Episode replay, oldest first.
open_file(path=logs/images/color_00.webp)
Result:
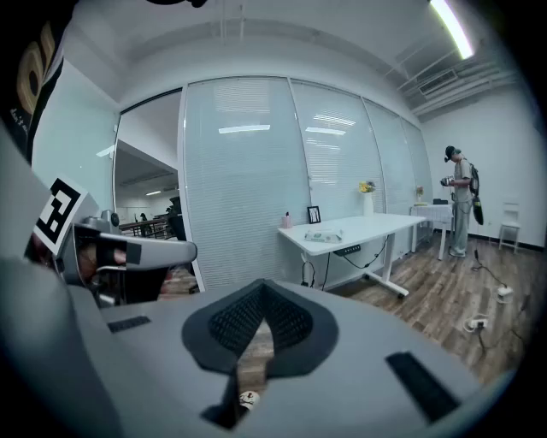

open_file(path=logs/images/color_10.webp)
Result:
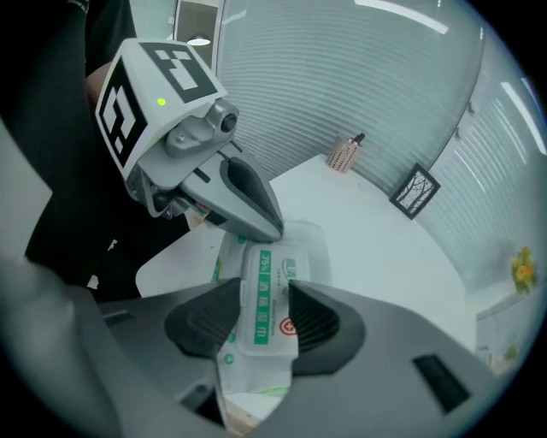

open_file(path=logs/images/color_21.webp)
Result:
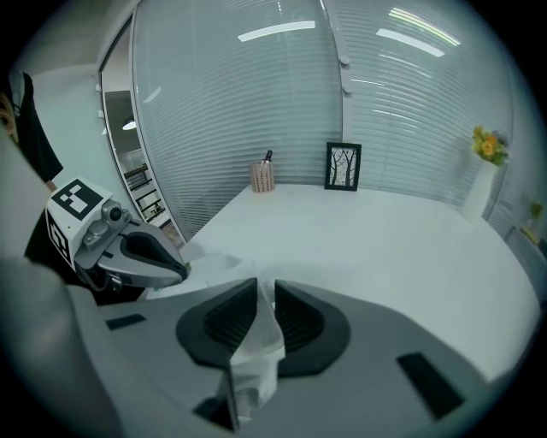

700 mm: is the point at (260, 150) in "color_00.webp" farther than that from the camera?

Yes.

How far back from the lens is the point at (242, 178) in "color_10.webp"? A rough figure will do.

131 mm.

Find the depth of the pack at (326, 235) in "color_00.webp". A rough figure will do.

567 mm.

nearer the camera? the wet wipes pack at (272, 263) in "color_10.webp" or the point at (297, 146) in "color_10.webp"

The wet wipes pack at (272, 263) in "color_10.webp".

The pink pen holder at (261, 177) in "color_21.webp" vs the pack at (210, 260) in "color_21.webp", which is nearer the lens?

The pack.

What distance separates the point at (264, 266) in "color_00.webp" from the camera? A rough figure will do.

1088 mm.

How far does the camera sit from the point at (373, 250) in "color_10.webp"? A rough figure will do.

205 mm.

